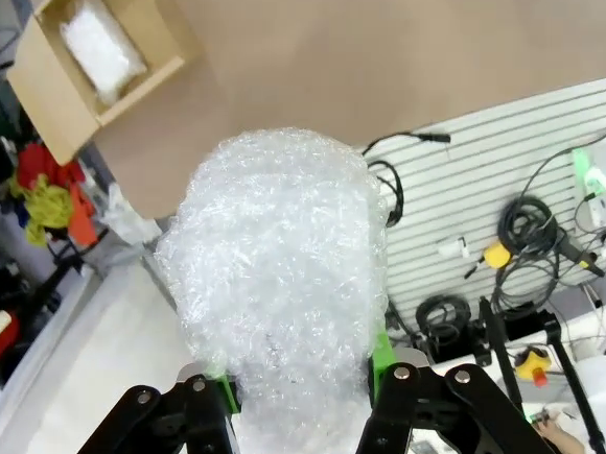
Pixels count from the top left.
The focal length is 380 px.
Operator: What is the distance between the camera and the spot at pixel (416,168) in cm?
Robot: 75.3
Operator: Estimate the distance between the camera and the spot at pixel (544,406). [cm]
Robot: 97.4
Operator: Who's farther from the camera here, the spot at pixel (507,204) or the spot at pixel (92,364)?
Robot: spot at pixel (92,364)
